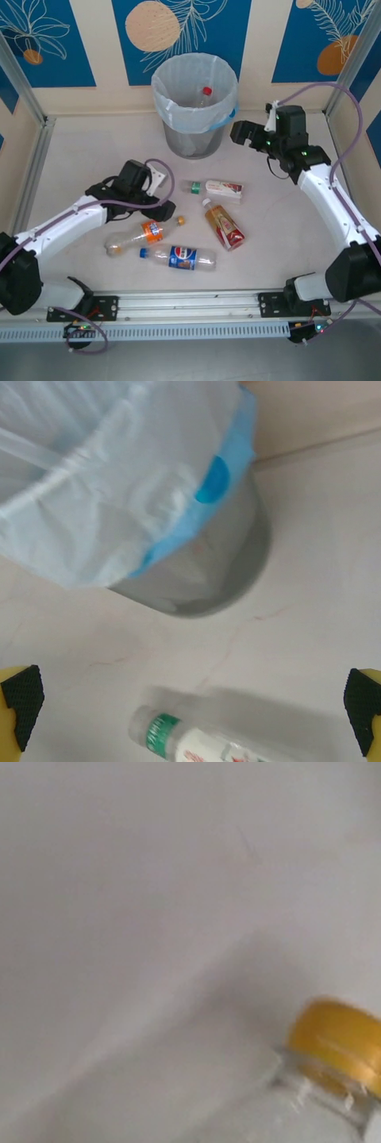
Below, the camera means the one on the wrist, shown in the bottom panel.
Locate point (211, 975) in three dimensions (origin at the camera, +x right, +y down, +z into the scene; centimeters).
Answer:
(0.6, 0.7, 22.0)

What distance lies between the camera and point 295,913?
0.745 ft

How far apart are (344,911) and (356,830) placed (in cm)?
2.8

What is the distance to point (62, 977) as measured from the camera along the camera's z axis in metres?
0.21

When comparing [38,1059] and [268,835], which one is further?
[268,835]

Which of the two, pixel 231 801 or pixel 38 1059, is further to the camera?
pixel 231 801

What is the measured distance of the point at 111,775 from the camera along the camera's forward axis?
222 millimetres

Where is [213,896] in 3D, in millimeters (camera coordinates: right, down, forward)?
(7, -18, 223)

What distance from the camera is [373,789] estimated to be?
237 millimetres

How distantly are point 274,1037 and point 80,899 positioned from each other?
0.07 meters

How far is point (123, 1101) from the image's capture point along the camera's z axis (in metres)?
0.21

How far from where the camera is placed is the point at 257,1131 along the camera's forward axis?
0.18m

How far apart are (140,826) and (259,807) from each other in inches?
1.56

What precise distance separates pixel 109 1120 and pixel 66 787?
0.343 feet

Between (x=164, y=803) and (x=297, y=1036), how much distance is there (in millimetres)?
87

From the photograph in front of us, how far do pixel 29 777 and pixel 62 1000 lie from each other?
0.07 m

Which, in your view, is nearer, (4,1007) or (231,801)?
(4,1007)

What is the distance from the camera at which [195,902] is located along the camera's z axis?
0.22m

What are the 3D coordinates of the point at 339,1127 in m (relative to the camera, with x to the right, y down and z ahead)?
(0.037, 0.044, 0.180)

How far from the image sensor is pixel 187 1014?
0.22 meters

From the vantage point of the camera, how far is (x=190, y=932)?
220 mm
